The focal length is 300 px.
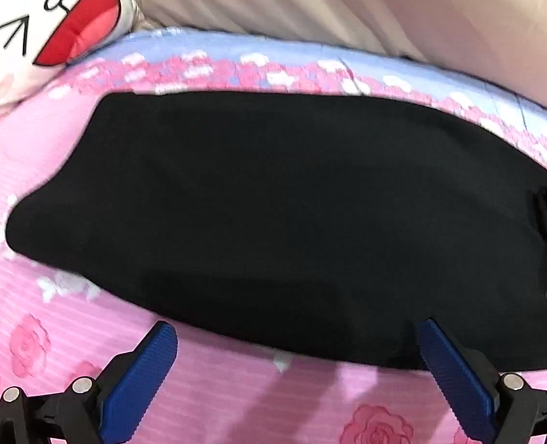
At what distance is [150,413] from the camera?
0.352 ft

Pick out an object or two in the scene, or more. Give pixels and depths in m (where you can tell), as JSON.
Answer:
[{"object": "pink rose bedsheet", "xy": [249, 442], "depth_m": 0.103}, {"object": "white cat-face cushion", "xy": [30, 15]}]

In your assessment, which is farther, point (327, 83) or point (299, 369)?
point (327, 83)

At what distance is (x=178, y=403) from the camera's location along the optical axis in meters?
0.112

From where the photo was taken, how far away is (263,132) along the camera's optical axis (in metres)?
0.202

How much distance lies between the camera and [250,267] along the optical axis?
0.477 ft

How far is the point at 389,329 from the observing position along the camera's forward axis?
0.426 ft

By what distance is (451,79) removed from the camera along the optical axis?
1.186 ft

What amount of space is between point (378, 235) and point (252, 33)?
42.1 cm

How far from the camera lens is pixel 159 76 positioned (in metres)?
0.322

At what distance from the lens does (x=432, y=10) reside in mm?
272

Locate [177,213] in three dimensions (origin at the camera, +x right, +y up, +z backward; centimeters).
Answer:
(-5.4, 0.5, -16.2)

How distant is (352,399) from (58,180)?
22.6 cm

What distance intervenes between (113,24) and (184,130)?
1.293ft

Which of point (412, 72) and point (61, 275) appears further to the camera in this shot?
point (412, 72)

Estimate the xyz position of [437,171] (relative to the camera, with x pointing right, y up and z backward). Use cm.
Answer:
(11.7, 3.8, -19.0)

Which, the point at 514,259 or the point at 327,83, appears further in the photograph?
the point at 327,83

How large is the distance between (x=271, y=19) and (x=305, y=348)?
1.456 feet
